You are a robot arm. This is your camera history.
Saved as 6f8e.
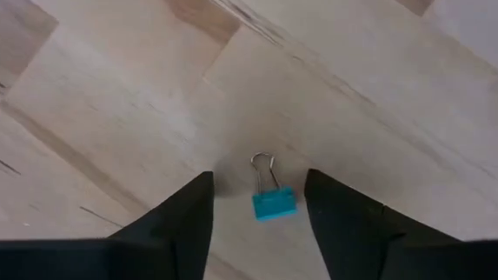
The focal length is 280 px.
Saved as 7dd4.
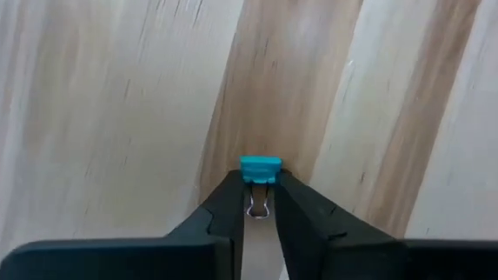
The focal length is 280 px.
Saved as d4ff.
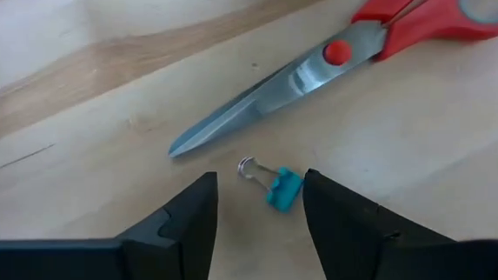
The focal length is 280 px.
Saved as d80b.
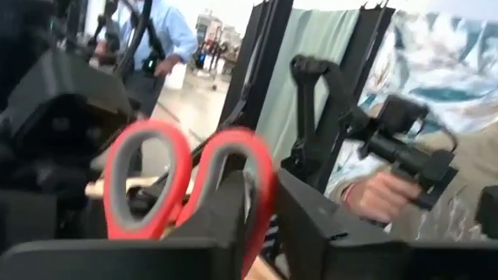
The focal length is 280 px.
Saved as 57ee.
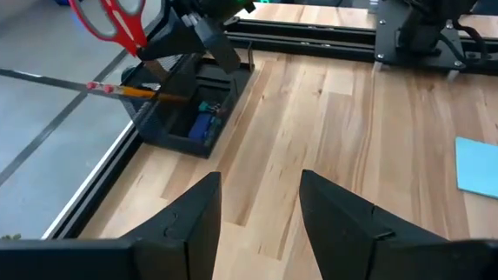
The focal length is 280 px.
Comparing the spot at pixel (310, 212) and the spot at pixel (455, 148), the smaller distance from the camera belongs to the spot at pixel (310, 212).
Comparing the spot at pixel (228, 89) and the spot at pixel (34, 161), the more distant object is the spot at pixel (34, 161).
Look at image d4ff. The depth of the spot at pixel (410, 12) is 11.8 centimetres.
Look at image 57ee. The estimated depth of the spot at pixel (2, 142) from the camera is 159.9 centimetres.
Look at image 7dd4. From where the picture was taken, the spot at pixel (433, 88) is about 11.5 centimetres away.
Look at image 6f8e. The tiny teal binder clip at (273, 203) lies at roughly 10.4 centimetres from the camera.
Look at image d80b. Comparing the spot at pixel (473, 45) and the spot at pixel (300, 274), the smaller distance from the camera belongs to the spot at pixel (300, 274).
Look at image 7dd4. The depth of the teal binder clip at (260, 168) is 10.4 centimetres.
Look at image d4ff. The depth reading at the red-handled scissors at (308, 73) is 11.8 centimetres.
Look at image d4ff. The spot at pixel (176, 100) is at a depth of 11.7 centimetres.
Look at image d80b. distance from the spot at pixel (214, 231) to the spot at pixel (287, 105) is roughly 243.2 centimetres
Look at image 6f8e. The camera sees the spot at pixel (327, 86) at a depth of 10.9 centimetres.
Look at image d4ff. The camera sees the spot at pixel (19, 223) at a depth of 10.9 centimetres.
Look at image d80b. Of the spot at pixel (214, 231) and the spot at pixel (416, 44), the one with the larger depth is the spot at pixel (416, 44).
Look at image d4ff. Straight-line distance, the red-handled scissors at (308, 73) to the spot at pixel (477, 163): 8.2 centimetres.
